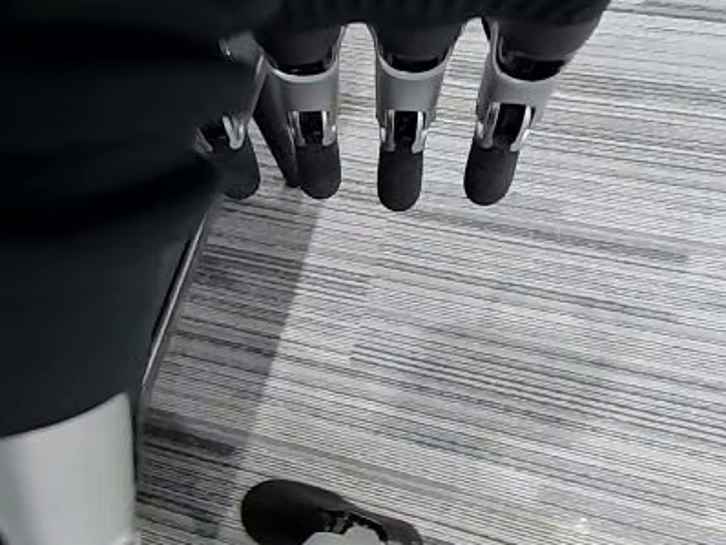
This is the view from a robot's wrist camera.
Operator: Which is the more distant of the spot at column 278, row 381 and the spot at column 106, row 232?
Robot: The spot at column 278, row 381.
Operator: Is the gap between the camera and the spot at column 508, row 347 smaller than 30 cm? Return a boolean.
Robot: False
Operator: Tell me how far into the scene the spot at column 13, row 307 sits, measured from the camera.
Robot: Approx. 6.0 cm.
